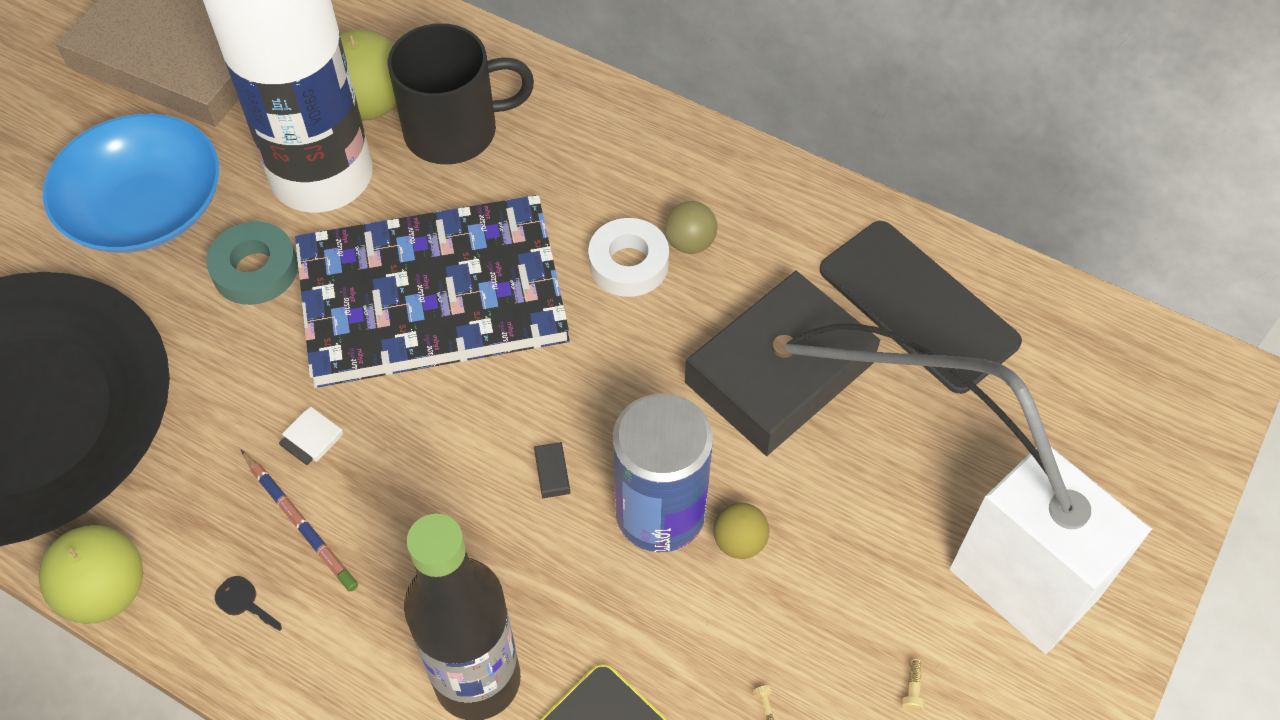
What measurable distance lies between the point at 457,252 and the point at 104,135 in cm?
32.5

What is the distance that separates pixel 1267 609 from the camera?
5.567 feet

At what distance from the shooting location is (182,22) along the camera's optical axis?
48.35 inches

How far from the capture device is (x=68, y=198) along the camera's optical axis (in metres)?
1.142

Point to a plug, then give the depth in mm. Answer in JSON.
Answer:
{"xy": [310, 436], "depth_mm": 1036}

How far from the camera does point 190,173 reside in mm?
1167

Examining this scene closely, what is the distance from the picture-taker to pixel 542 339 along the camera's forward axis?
1080 millimetres

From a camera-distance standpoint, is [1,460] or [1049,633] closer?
[1049,633]

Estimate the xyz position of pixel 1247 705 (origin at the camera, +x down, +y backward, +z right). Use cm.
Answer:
(40.8, -163.4, 71.8)

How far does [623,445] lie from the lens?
90.3 centimetres

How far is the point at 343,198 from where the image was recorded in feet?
3.780

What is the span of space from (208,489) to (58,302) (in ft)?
0.691

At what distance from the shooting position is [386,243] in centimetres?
111.8

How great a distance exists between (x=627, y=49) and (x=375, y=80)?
19.18 inches

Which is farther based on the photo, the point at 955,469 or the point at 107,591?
the point at 955,469

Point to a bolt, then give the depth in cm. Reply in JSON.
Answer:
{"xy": [914, 688], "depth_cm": 93.2}

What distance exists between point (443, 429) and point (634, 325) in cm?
17.2

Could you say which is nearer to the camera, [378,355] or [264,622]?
[264,622]

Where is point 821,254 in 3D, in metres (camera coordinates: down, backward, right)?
(-0.086, -1.134, 0.149)
